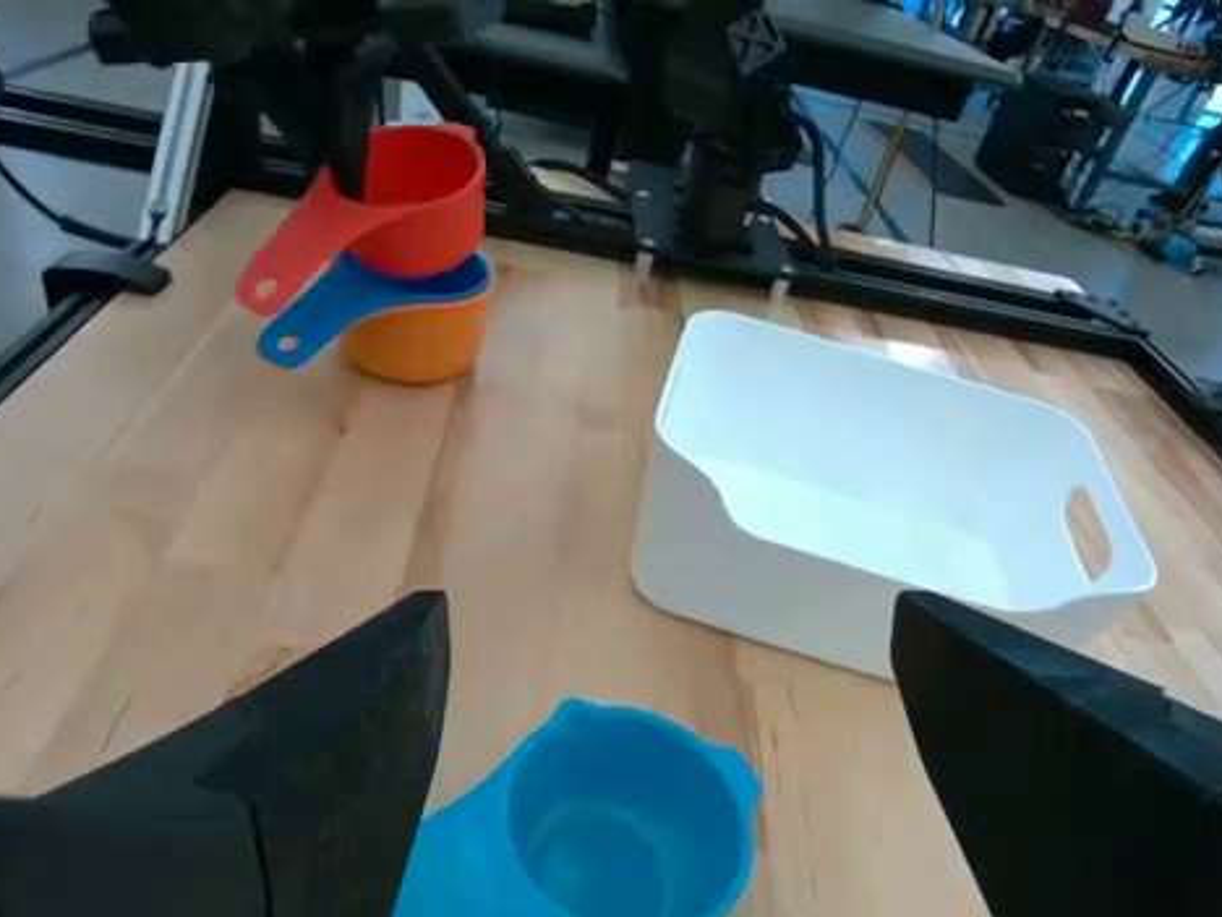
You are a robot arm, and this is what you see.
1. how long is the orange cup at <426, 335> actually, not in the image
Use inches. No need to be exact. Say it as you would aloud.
three inches
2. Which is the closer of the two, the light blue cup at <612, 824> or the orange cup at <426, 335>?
the light blue cup
